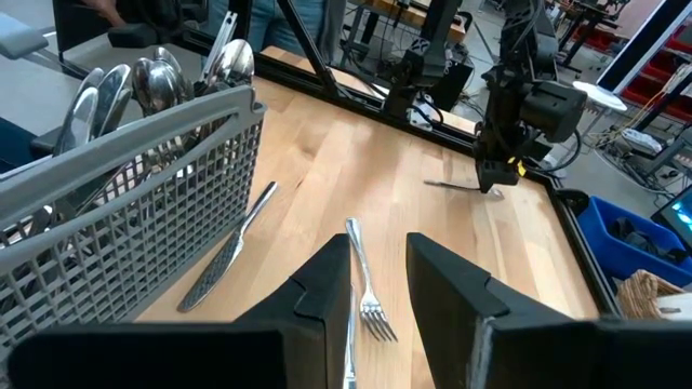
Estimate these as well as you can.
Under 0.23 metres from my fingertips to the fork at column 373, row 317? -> No.
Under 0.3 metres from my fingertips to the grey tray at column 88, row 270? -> Yes.
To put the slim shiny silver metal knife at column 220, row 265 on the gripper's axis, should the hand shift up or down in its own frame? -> Down.
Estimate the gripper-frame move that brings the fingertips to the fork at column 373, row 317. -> 0.022 metres right, then 0.215 metres down, then 0.224 metres forward.
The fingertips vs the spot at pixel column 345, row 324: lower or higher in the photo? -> Higher.
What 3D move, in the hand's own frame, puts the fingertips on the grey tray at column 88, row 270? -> 0.178 metres left, then 0.072 metres down, then 0.099 metres forward.
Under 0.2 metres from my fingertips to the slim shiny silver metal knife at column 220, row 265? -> No.
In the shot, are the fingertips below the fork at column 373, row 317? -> No.
